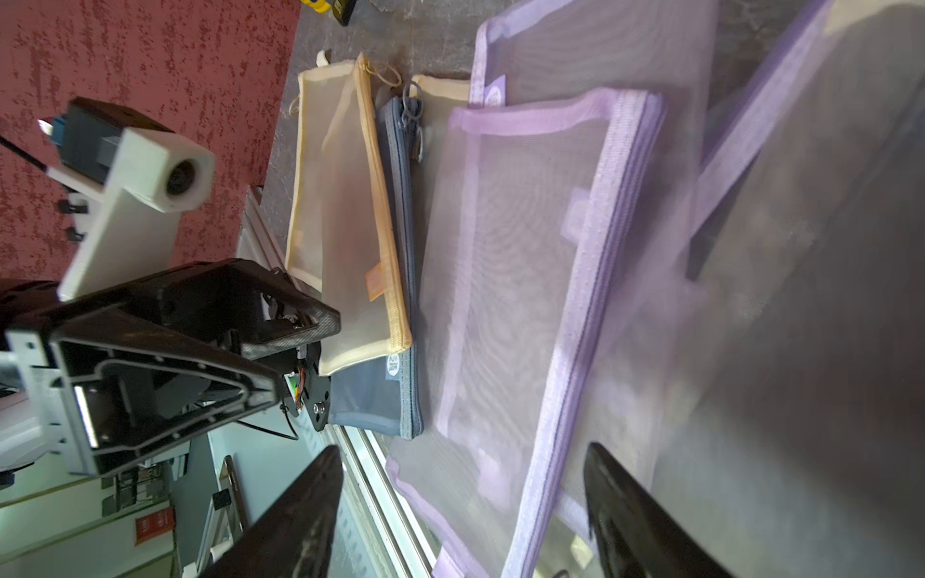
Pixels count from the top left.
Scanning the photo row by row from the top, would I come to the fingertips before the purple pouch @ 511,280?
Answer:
no
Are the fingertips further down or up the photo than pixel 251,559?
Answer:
up
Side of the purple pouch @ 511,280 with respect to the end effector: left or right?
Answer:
right
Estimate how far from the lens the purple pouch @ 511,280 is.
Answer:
0.162 m
